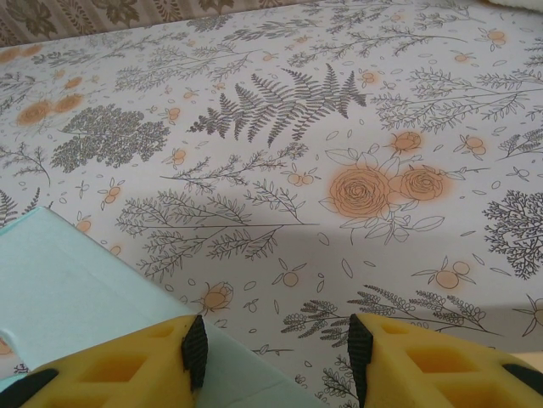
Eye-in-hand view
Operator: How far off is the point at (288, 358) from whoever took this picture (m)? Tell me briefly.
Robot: The point at (288, 358) sits 0.180 m from the camera.
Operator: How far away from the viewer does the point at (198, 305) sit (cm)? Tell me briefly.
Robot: Along the camera's viewing axis, the point at (198, 305) is 20.6 cm out.
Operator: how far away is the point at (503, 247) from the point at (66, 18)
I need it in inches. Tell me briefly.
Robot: Taking depth into account, the point at (66, 18) and the point at (503, 247) are 23.6 in apart.
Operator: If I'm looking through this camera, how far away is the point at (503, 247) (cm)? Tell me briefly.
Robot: The point at (503, 247) is at a depth of 19.0 cm.
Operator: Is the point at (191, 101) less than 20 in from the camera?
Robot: yes
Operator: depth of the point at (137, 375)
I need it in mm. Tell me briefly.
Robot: Measured from the camera, the point at (137, 375) is 61 mm away.
